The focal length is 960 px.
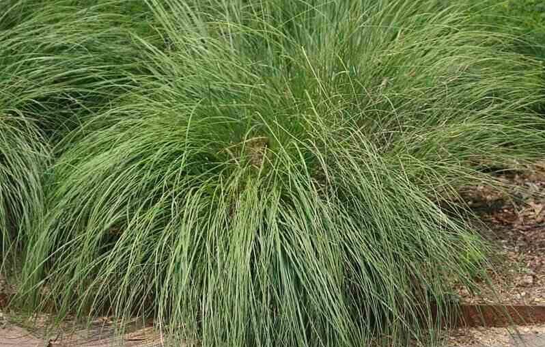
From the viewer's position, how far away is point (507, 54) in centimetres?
497

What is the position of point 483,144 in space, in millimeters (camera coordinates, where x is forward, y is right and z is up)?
(4535, 994, 137)

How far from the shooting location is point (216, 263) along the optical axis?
385 centimetres

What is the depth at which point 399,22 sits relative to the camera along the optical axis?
5035mm

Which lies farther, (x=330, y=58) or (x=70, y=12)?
(x=70, y=12)

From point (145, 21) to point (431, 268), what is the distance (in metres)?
2.18

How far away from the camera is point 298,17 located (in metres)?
5.05

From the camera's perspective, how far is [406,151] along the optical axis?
4258 millimetres

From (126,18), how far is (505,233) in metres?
2.30

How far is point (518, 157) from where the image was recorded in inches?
184

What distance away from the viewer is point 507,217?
5.06m

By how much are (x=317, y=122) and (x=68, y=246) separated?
1.30 m

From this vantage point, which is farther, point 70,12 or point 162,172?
point 70,12

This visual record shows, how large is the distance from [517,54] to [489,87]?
400 mm

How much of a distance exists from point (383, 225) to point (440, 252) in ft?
0.85

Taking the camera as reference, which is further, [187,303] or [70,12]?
[70,12]

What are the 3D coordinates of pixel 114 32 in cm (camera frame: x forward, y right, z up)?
(508, -83, 74)

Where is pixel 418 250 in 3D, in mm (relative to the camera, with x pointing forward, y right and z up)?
(3967, 603, -316)

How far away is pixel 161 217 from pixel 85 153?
59 centimetres

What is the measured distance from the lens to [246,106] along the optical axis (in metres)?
4.23

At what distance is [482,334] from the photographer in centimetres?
420
